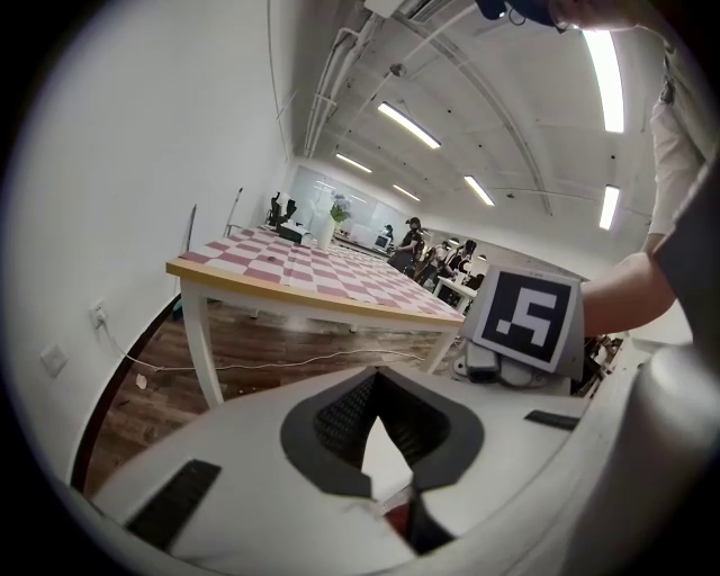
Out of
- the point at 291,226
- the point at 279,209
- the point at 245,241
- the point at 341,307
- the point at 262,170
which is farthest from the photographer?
the point at 279,209

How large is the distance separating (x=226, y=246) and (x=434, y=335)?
2203 millimetres

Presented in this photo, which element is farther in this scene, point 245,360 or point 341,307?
point 245,360

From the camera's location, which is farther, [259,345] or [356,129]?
[356,129]

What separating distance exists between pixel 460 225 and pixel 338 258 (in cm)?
485.6

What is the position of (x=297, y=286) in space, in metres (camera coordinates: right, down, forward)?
(-0.166, 0.002, 0.381)

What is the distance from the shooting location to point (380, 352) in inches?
55.06

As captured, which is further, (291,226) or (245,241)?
(291,226)

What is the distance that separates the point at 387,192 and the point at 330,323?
4.562 meters

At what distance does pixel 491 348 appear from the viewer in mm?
107

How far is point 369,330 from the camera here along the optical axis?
1.674m

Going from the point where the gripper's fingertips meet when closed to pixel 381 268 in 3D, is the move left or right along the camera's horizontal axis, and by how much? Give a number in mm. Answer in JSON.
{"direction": "right", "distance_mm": 75}

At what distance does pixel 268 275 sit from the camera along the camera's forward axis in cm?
37.3

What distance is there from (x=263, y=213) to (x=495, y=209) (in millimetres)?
5658

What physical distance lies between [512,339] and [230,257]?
0.554 metres

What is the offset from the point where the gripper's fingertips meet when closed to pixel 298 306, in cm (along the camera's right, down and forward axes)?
(-16.4, -0.6, 25.2)

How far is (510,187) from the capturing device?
2.965 metres

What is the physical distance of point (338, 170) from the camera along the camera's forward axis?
4.232 metres

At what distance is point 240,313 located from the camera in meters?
1.164

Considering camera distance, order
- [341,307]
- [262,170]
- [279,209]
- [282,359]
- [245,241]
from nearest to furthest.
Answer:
[341,307], [245,241], [282,359], [262,170], [279,209]

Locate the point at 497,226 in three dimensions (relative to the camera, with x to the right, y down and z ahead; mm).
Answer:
(3386, -1545, 3689)

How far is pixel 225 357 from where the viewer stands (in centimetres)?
79.2

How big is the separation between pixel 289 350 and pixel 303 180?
184.57 inches

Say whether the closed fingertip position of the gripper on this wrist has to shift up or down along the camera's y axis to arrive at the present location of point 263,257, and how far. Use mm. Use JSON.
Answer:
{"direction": "up", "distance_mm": 140}

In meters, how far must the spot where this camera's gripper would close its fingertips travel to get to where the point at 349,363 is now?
1.172

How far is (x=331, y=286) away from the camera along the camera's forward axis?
0.462 metres

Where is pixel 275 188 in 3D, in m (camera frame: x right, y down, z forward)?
(-2.113, -2.205, 3.258)
